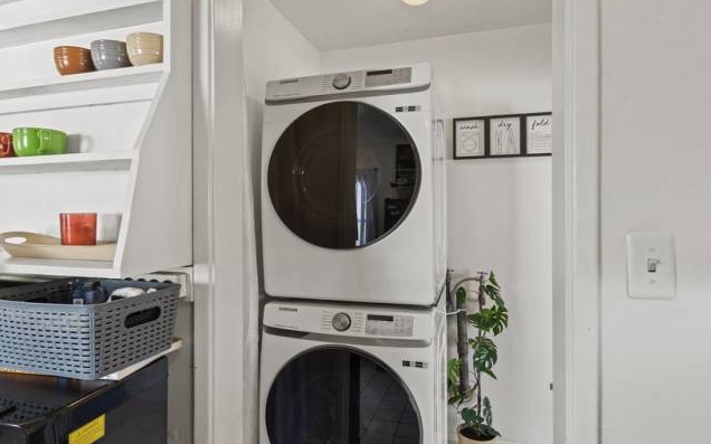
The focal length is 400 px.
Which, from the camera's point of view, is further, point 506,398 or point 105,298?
point 506,398

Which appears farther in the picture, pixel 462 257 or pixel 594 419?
pixel 462 257

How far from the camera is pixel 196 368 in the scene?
1108mm

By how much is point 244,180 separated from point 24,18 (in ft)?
2.82

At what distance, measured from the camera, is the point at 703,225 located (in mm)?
812

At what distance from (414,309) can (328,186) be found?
1.84 feet

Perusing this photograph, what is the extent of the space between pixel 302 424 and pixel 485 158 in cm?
168

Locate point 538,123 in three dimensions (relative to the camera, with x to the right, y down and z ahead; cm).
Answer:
(101, -55, 227)

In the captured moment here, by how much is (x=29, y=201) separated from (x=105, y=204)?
311 mm

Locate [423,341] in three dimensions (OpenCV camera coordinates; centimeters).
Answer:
(23, 42, 145)

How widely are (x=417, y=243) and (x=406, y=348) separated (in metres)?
0.37

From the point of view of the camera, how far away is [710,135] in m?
0.80

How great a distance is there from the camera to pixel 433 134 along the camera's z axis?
152 centimetres

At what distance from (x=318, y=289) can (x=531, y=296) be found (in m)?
1.38

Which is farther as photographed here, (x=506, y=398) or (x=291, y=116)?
(x=506, y=398)

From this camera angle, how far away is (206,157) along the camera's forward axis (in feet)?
3.58

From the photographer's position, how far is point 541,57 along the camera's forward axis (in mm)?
2281

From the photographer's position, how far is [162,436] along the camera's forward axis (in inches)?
38.6

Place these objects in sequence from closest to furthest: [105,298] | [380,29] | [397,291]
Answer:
[105,298], [397,291], [380,29]

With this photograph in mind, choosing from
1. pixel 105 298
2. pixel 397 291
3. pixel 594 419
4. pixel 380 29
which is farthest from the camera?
pixel 380 29

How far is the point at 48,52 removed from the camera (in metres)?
1.22

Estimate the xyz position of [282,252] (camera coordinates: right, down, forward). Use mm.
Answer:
(-290, 117, 1581)

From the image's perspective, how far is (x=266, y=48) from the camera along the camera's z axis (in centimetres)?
184
